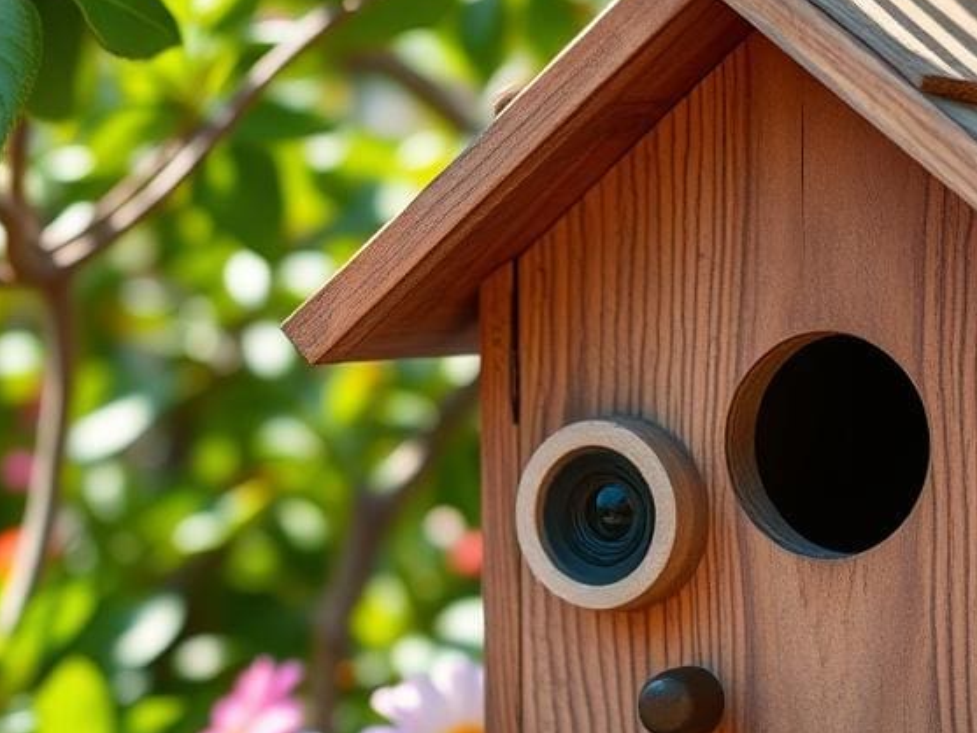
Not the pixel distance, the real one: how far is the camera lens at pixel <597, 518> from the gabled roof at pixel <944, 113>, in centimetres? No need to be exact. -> 14 cm
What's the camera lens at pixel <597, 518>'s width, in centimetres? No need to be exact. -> 3 cm
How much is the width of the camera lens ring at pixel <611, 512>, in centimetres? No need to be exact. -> 4 cm
